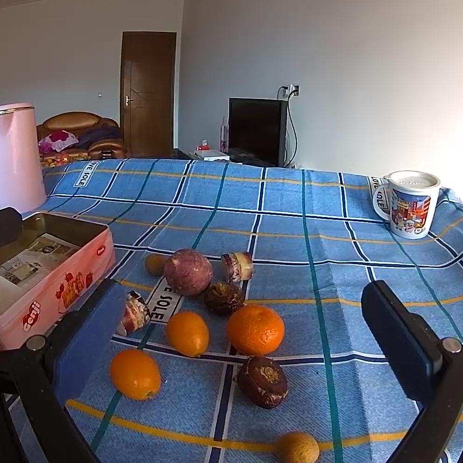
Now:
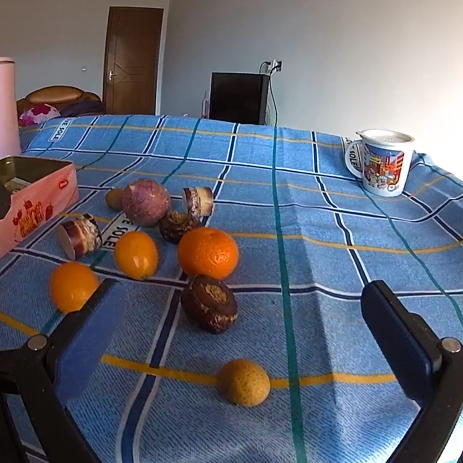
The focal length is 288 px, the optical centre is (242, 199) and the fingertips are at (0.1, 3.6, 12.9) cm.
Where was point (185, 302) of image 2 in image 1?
[242, 384]
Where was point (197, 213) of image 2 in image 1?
[237, 279]
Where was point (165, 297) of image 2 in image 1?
[218, 372]
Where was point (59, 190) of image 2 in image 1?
[97, 257]
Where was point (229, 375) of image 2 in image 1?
[286, 447]
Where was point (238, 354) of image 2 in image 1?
[289, 423]
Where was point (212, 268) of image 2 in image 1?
[262, 347]
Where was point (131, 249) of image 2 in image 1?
[184, 330]
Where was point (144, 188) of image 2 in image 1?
[187, 262]
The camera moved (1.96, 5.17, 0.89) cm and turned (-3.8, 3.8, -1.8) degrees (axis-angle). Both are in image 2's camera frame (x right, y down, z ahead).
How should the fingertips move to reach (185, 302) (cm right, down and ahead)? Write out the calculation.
Same point in image 1: (242, 384)
Lens distortion: too large to triangulate
Estimated depth ≈ 16.2 cm
Right of the camera ≈ -3.4 cm
Down from the camera ≈ 6.2 cm
Offset = (right, down, depth) - fingertips = (-3.4, 6.2, 16.2) - (0.1, 3.6, 12.9) = (-3.5, 2.6, 3.3) cm
Between the fingers? no
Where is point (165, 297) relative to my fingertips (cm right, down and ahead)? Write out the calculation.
Same point in image 1: (218, 372)
Lens distortion: too large to triangulate
Estimated depth ≈ 19.1 cm
Right of the camera ≈ -5.5 cm
Down from the camera ≈ 7.0 cm
Offset = (right, down, depth) - fingertips = (-5.5, 7.0, 19.1) - (0.1, 3.6, 12.9) = (-5.6, 3.4, 6.2) cm
Between the fingers? no
